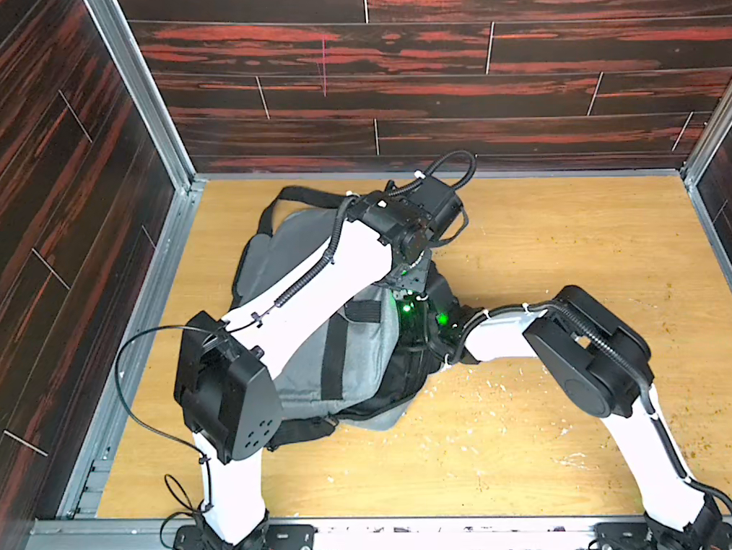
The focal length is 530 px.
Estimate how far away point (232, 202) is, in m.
1.187
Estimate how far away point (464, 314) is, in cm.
82.9
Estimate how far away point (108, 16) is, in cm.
92.5
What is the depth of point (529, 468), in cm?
83.4
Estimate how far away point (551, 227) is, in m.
1.137
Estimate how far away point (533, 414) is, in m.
0.882
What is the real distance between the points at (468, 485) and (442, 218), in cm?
43.5
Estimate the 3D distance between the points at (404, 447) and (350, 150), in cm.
63.8
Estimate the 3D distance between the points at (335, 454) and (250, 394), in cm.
45.4
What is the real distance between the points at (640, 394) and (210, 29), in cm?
90.9
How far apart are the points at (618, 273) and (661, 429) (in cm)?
49.4
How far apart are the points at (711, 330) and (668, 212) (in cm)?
29.2
